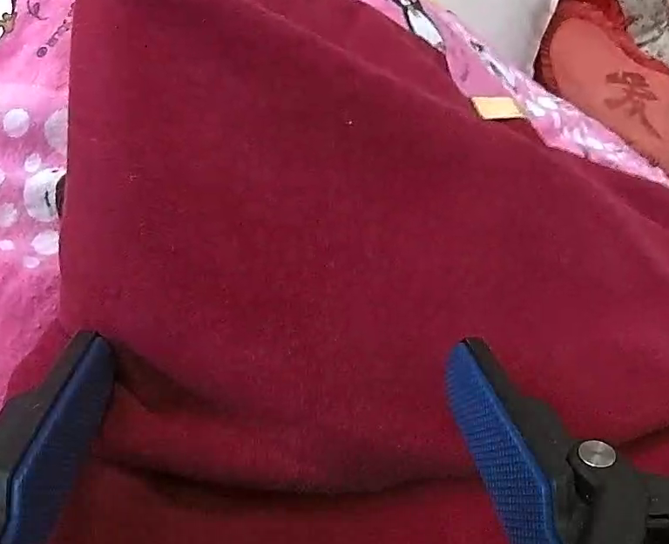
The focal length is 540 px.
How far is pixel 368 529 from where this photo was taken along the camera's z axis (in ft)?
0.423

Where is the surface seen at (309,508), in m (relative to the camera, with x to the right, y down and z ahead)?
(-0.005, 0.059, 0.125)

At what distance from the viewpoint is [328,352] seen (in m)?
0.130

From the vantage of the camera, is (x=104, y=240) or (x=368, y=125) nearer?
(x=104, y=240)

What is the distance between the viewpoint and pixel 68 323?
10.9cm

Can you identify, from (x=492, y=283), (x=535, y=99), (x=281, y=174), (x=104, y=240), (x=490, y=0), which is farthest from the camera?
(x=490, y=0)

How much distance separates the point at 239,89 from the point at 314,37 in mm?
34

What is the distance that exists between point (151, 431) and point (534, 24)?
0.796 metres

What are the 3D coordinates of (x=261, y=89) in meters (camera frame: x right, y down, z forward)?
(-0.020, -0.051, 0.142)

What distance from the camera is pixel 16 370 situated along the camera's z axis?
0.107 m

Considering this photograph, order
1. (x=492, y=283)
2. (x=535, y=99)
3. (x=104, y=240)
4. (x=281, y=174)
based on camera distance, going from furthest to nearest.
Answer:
(x=535, y=99) → (x=492, y=283) → (x=281, y=174) → (x=104, y=240)

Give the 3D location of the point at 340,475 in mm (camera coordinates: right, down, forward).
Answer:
(2, 50, 126)

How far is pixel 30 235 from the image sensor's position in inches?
5.28

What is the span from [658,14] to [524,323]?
1.030 meters

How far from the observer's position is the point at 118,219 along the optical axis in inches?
4.54

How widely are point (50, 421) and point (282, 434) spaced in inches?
2.16

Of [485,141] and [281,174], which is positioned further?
[485,141]

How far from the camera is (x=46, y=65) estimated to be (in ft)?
0.490

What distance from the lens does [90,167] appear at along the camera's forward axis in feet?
0.385

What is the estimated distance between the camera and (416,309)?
14.6 centimetres

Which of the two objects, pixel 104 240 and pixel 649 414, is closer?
pixel 104 240

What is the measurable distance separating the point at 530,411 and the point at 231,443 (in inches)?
2.50

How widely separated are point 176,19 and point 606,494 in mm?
153
